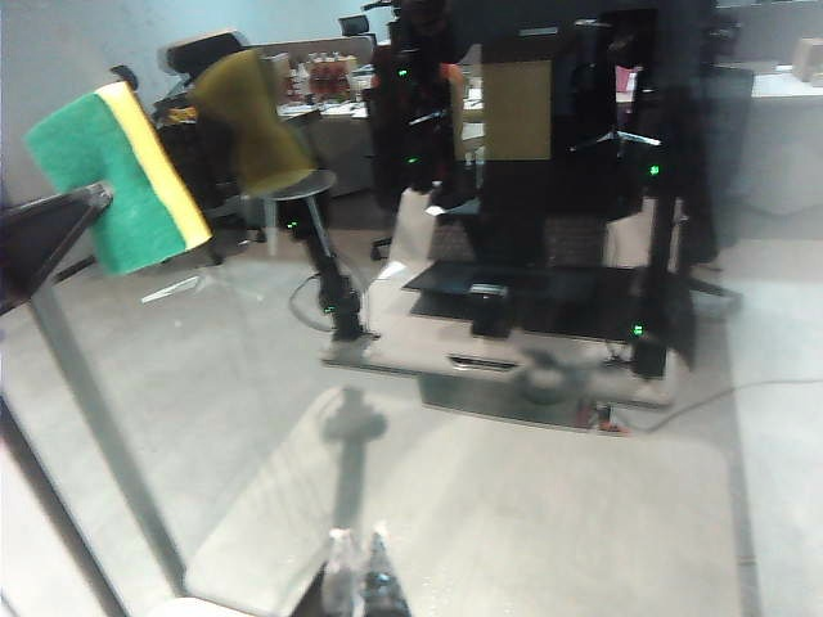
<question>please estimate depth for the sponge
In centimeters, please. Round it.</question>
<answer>35 centimeters</answer>
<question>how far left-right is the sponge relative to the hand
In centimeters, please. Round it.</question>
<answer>left: 19 centimeters</answer>
